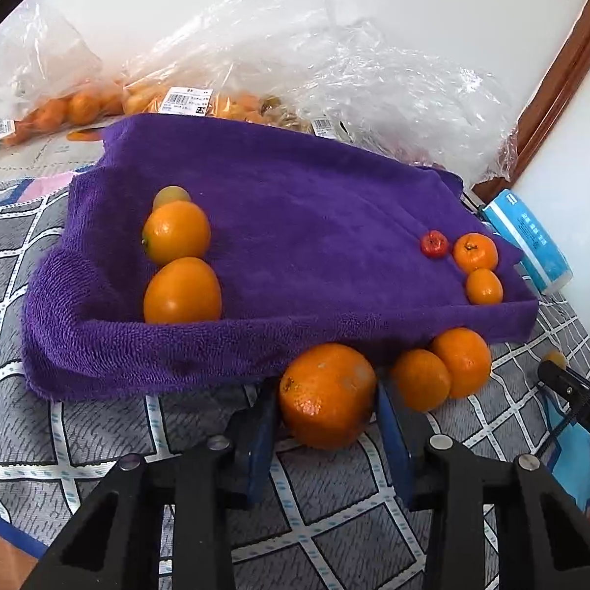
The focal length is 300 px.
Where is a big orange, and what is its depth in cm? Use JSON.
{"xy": [328, 395], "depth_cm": 9.9}
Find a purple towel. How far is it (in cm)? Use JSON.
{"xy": [284, 242], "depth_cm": 18.4}
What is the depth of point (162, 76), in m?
0.213
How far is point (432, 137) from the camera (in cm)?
32.1
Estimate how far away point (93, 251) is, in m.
0.086
